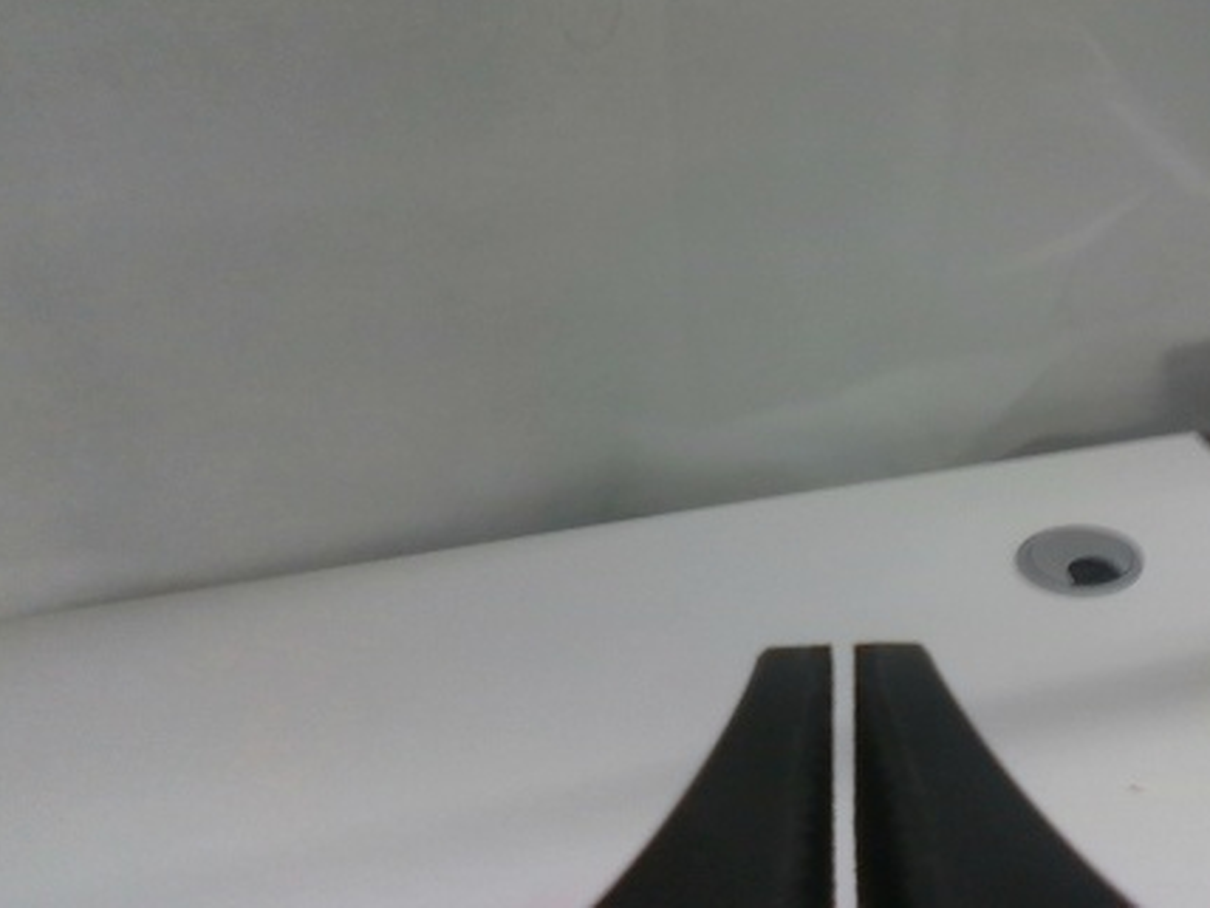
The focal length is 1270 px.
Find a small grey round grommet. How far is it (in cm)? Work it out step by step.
Pixel: (1078, 558)
Opposite edges: (1016, 561), (1140, 561)
Size in pixels = 1140 - 1016 = 124 px
Real size: about 5.6 cm
Depth = focal length * real size / size in pixels = 1270 * 5.6 / 124 = 57.4 cm
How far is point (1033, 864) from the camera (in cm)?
8.0
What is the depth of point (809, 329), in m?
0.666
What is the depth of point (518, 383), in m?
0.638
